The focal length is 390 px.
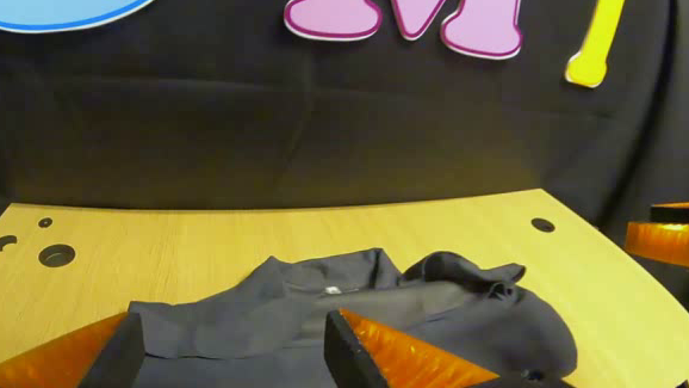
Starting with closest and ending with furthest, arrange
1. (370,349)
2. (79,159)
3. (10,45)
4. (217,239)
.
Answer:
(370,349) → (10,45) → (79,159) → (217,239)

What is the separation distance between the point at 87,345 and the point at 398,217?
22.67 inches

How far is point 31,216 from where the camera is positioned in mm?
444

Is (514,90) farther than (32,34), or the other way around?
(514,90)

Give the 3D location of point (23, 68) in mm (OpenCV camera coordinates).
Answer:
(-349, -154, 289)

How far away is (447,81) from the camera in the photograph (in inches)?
20.16

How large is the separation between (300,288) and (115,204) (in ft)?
1.03

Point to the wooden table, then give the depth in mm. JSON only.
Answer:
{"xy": [187, 259], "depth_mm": 473}

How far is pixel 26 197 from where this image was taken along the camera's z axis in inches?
17.44

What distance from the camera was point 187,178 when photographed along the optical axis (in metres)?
0.50

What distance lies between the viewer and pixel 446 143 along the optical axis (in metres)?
0.60

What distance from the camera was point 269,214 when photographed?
1.956 feet

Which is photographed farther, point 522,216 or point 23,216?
point 522,216

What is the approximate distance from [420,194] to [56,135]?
0.58m

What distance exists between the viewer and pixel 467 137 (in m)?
0.61

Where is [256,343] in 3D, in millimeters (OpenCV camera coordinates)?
(-82, 183, 373)

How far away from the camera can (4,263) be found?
0.35 meters

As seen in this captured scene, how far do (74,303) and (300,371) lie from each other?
0.28m
